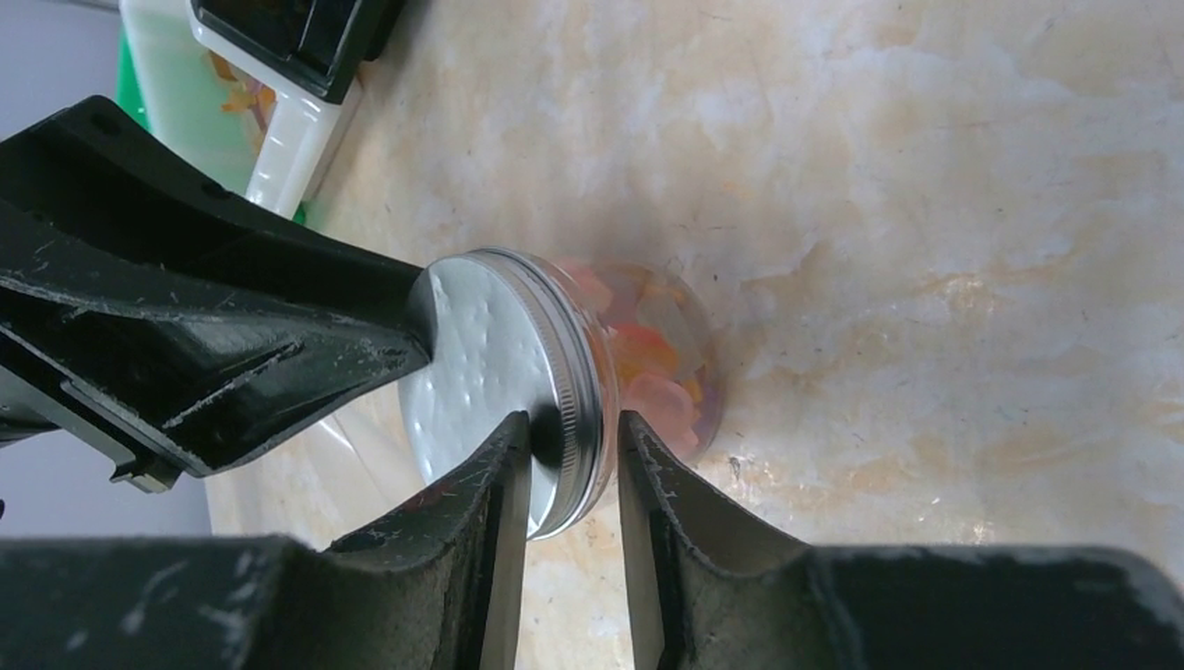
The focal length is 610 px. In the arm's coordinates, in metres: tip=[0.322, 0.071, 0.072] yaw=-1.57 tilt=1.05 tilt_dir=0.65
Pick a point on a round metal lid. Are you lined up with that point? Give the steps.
Round metal lid: at (511, 366)
Where the gripper would land if lowered straight down: (576, 422)
Gap right in the picture ≈ -0.016 m
Gap up in the picture ≈ 0.013 m
Picture right, in the arm's axes = (cos(yaw), sin(yaw)) = (cos(-1.57), sin(-1.57)) = (0.001, -1.000)
Picture up, in the arm's axes = (-sin(yaw), cos(yaw)) = (1.000, 0.001)
Move = gap right × picture right + gap up × picture up = -0.016 × (0.001, -1.000) + 0.013 × (1.000, 0.001) = (0.013, 0.016) m
Target = tip + move = (0.322, 0.071) + (0.013, 0.016) = (0.335, 0.087) m
Distance to move = √(0.013² + 0.016²) = 0.021 m
Lined up (within 0.02 m)? 0.021 ≥ 0.02, so no
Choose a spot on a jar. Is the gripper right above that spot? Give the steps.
Jar: at (568, 341)
Where the gripper would land if lowered straight down: (576, 422)
Gap right in the picture ≈ 0.000 m
Gap up in the picture ≈ 0.020 m
Picture right, in the arm's axes = (cos(yaw), sin(yaw)) = (cos(-1.57), sin(-1.57)) = (0.001, -1.000)
Picture up, in the arm's axes = (-sin(yaw), cos(yaw)) = (1.000, 0.001)
Move = gap right × picture right + gap up × picture up = 0.000 × (0.001, -1.000) + 0.020 × (1.000, 0.001) = (0.020, 0.000) m
Target = tip + move = (0.322, 0.071) + (0.020, 0.000) = (0.342, 0.071) m
Distance to move = √(0.020² + 0.000²) = 0.02000 m
Lined up (within 0.02 m)? 0.02000 ≥ 0.02, so no
